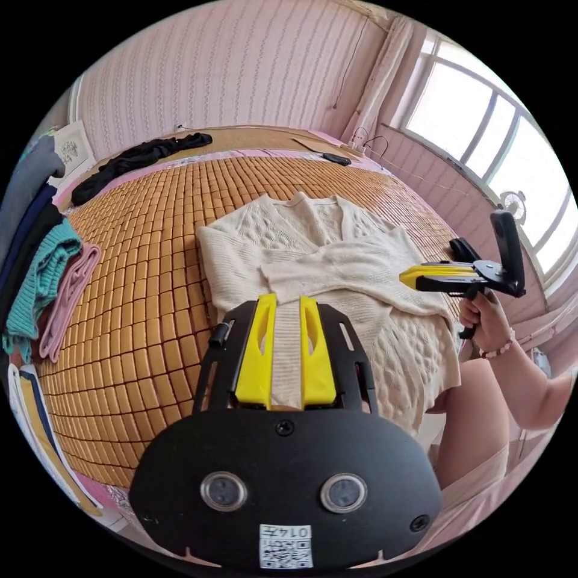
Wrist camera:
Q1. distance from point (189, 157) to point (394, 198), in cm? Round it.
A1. 123 centimetres

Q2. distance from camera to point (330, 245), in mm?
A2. 424 millimetres

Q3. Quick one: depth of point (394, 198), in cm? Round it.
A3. 83 centimetres

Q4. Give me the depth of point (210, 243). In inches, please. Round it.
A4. 13 inches

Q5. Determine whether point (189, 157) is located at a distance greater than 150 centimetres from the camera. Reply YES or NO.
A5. NO

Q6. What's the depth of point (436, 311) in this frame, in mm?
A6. 368 millimetres

